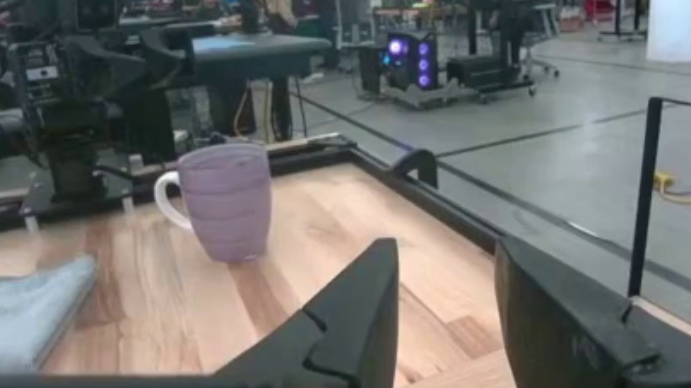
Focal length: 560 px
For this image, is the point at column 4, row 284 less than 40 cm away from the camera? Format: JSON
Answer: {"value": false}
How far is the point at column 4, row 284 located from the point at column 423, row 253? (in centimeters) Format: JSON
Answer: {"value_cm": 38.4}
The point at column 363, row 93 or the point at column 159, row 352, which one's closer? Format: JSON
Answer: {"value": "point at column 159, row 352"}
Is it more than 240 cm from the camera to the point at column 613, row 74? Format: JSON
Answer: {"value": true}
Compute the norm of the vector from the point at column 296, row 325 to the point at column 159, row 352. (in centimeters) Format: JSON
Answer: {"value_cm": 39.9}
what is distance of the point at column 296, row 325 to the camera
(in centimeters) Format: JSON
Answer: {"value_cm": 7.2}
Need depth of the point at column 166, row 337 from the camera. (in centimeters) Format: JSON
Answer: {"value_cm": 45.3}
